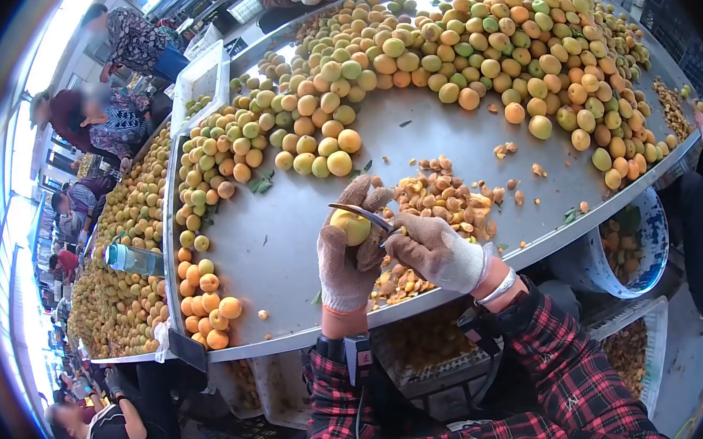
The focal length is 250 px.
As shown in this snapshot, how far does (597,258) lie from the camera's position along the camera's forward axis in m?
0.335

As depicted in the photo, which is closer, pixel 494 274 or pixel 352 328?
pixel 494 274

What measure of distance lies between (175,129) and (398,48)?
2.809 ft

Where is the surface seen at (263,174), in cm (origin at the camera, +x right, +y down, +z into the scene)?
(-22.5, -11.6, 60.1)

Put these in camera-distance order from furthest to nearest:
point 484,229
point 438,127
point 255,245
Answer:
point 255,245, point 438,127, point 484,229

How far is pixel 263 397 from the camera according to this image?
29.73 inches

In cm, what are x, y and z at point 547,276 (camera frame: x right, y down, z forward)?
(63.4, 17.9, 61.5)

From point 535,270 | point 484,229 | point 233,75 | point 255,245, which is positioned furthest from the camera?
point 233,75

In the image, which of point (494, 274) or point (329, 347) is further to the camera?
point (329, 347)

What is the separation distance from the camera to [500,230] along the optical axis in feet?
1.258

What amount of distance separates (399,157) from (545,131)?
0.317m

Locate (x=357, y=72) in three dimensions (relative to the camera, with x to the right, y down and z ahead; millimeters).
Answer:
(8, -328, 492)

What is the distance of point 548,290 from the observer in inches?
11.10

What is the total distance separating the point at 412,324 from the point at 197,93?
1.242 m

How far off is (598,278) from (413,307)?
1.536 feet

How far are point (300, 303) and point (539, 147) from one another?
23.21 inches

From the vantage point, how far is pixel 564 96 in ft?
1.147

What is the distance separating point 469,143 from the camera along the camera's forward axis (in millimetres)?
455

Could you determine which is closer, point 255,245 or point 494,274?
point 494,274

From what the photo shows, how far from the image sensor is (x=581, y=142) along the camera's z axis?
325 millimetres

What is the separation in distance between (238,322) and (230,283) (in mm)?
96

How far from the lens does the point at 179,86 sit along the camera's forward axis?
0.796 metres

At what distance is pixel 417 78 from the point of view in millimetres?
497
